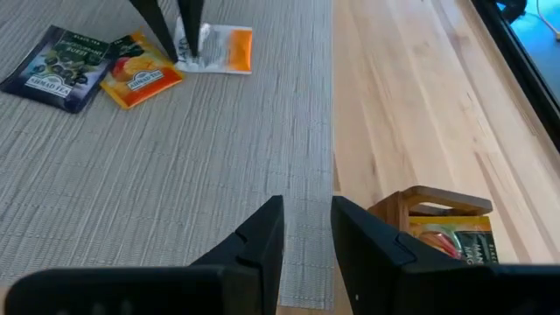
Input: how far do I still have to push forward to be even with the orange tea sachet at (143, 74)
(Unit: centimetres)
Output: 17.8 centimetres
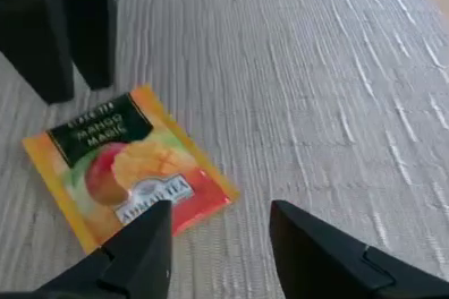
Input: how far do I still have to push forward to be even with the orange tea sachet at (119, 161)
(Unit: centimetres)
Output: 5.6 centimetres
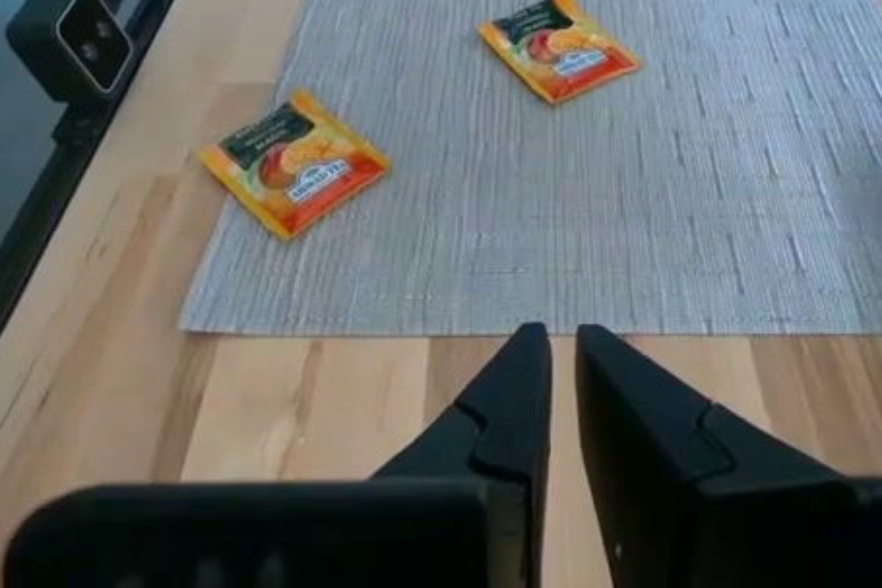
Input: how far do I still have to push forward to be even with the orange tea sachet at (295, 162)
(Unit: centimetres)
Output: 20.8 centimetres
